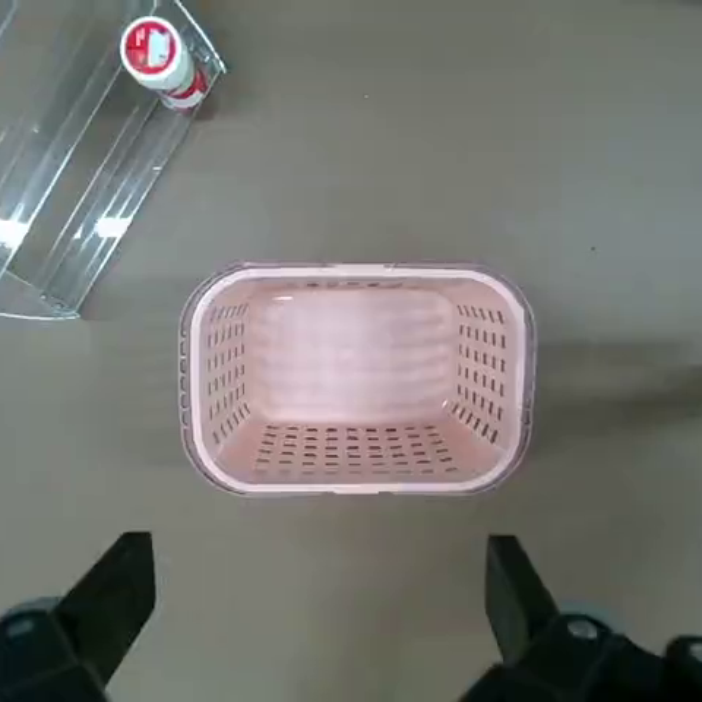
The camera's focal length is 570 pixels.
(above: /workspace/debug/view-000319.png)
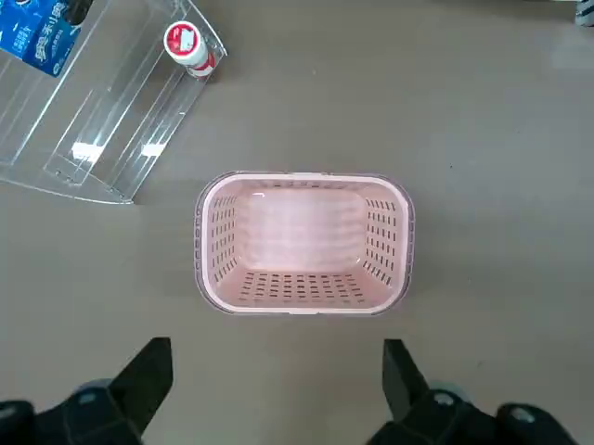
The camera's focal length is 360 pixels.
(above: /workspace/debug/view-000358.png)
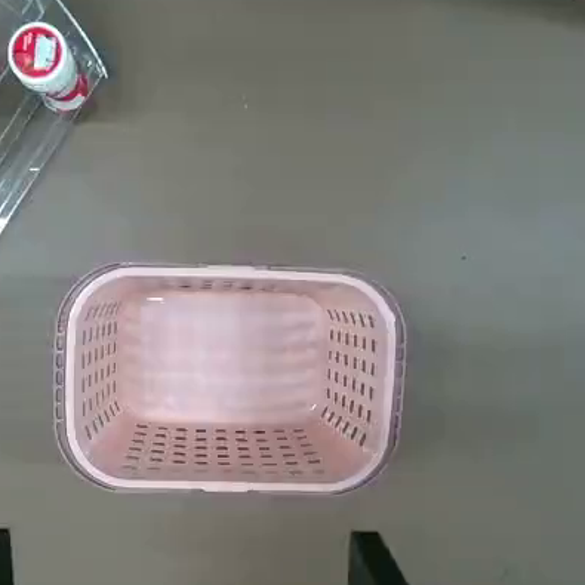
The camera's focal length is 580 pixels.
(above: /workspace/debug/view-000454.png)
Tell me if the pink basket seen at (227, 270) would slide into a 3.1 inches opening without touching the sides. no
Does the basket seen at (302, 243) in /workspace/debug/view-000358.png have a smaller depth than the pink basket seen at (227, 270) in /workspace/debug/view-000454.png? no
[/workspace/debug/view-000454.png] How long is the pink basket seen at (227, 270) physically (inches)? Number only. 11.9
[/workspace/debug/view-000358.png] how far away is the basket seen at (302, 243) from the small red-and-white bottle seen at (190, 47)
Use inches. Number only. 14.3
